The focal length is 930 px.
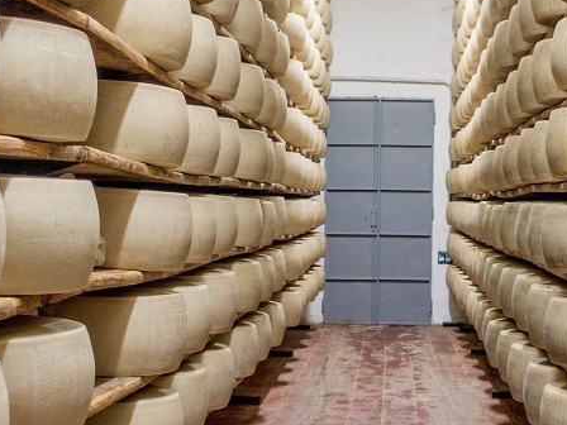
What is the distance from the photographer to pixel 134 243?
2.48m

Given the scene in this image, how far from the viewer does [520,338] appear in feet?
12.5

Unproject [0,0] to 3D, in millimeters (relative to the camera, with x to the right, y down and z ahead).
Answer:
(-578, -438, 2003)

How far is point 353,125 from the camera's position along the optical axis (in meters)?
8.20

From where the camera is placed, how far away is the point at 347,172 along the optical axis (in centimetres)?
819

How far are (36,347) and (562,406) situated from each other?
159 centimetres

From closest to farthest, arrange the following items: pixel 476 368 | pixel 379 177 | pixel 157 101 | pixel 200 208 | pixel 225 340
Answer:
1. pixel 157 101
2. pixel 200 208
3. pixel 225 340
4. pixel 476 368
5. pixel 379 177

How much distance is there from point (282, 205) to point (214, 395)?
2.11 metres

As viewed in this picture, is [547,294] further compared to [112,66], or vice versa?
[547,294]

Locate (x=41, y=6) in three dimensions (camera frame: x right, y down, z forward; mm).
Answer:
(-470, -403, 1893)

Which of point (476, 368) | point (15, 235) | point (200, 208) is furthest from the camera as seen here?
point (476, 368)

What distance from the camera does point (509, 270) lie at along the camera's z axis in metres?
4.15

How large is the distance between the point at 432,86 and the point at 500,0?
12.3 feet

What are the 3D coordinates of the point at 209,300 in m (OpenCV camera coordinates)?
(-0.23, 0.28, 3.04)

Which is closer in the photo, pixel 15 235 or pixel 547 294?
pixel 15 235

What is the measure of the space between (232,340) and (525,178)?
132 centimetres

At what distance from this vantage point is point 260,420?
4.18 meters

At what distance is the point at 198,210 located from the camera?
2925 millimetres

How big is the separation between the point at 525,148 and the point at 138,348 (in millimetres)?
1806

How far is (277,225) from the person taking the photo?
4.94 meters

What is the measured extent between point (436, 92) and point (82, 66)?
255 inches

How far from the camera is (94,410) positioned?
213cm

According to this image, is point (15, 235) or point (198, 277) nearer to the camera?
point (15, 235)
